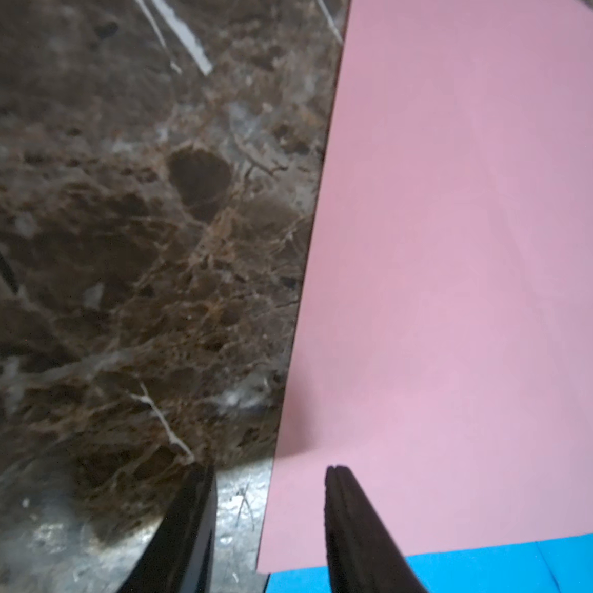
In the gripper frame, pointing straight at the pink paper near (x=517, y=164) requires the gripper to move up.
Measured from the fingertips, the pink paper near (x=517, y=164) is 12.5 centimeters away.
